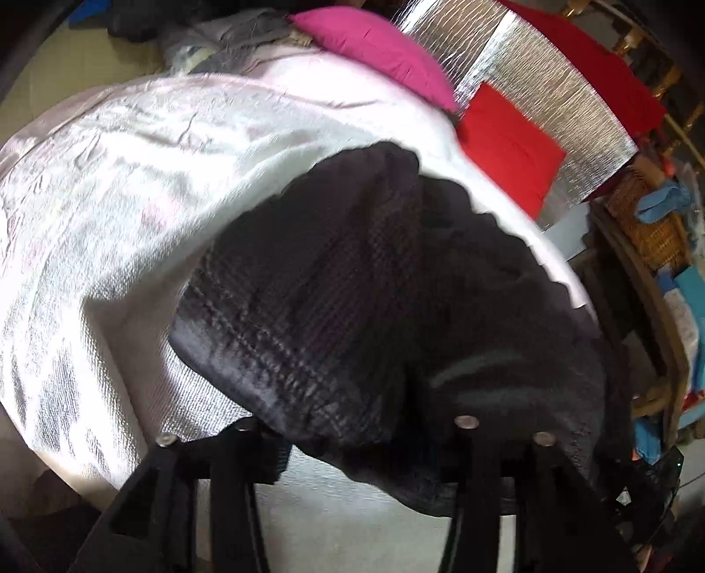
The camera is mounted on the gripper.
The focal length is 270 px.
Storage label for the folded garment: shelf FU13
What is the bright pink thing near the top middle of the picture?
It looks like a pink cushion or pillow.

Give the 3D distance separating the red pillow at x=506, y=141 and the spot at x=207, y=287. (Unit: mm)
approx. 939 millimeters

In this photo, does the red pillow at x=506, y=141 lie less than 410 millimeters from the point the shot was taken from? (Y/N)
N

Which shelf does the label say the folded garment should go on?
Shelf FU13

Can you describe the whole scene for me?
A dark, crumpled piece of clothing lies on a light-coloured cover, with black gripper parts in front of it. Bright cushions and a shiny silver sheet are further back. Shelving with a basket and assorted items stands off to the right.

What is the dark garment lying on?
It is lying on a pale, whitish cover spread over what looks like a bed.

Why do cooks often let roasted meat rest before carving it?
Resting helps the meat hold on to more of its juices when it is cut.

